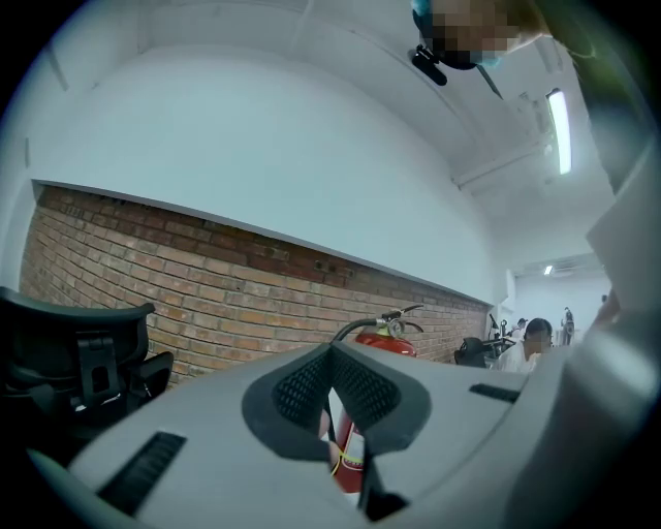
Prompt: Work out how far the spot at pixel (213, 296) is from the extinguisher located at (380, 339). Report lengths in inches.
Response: 25.6

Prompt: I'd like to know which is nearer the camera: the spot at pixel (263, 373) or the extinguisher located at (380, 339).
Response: spot at pixel (263, 373)

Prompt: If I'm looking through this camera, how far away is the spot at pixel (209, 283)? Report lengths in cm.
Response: 56.0

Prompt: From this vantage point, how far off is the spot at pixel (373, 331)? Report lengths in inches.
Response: 11.8

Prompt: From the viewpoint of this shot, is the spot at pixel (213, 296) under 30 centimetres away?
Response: nope

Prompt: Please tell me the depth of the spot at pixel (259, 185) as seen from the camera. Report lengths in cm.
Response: 55.7

